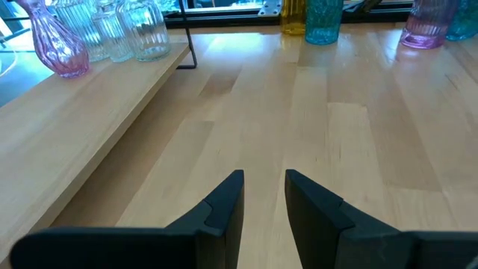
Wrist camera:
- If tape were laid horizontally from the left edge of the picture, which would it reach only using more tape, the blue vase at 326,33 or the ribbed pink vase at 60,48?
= the blue vase
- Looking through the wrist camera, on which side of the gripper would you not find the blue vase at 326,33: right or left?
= left
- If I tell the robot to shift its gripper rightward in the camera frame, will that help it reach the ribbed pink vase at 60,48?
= no
